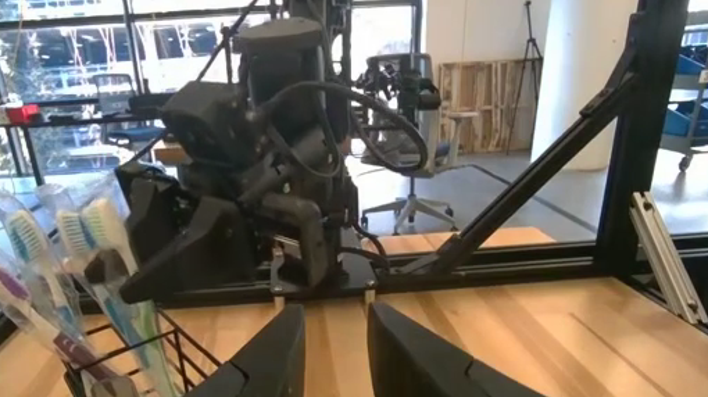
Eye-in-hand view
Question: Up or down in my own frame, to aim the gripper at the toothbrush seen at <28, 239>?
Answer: Down.

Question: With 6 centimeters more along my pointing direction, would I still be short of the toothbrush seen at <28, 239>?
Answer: Yep.

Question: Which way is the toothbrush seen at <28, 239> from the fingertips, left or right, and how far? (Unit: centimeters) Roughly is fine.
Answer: Left 17 centimeters.

